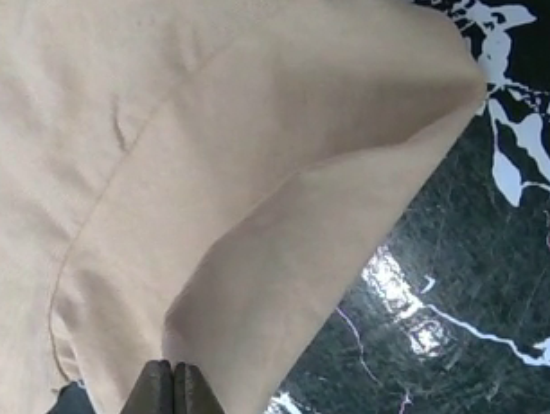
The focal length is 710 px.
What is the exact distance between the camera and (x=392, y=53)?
0.19m

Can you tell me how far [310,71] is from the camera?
20.1 cm

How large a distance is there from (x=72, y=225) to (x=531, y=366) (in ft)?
0.53

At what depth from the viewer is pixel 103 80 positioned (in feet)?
0.73

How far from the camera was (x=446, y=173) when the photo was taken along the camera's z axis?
207mm

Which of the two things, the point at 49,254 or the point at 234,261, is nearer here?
the point at 234,261

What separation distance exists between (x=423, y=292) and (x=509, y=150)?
0.05 m

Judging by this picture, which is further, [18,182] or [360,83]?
[18,182]

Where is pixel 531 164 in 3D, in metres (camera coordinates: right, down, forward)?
(0.067, -0.011, 0.199)

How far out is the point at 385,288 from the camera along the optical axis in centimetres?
22.7

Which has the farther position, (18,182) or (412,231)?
(18,182)

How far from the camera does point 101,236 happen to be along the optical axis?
9.82 inches

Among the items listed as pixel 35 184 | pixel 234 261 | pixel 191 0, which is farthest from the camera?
pixel 35 184

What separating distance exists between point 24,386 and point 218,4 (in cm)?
18.8

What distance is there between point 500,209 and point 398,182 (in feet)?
0.11

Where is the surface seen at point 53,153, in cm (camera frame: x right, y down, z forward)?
(-7.7, -1.8, 24.0)

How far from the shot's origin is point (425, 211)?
0.21 meters

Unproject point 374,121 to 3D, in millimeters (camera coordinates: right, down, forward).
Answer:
(27, -23, 202)

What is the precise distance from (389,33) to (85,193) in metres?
0.12

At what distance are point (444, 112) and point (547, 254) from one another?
2.06 inches

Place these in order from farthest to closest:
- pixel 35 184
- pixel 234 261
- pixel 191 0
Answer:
1. pixel 35 184
2. pixel 191 0
3. pixel 234 261

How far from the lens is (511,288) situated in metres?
0.22

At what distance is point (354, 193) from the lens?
0.641 ft
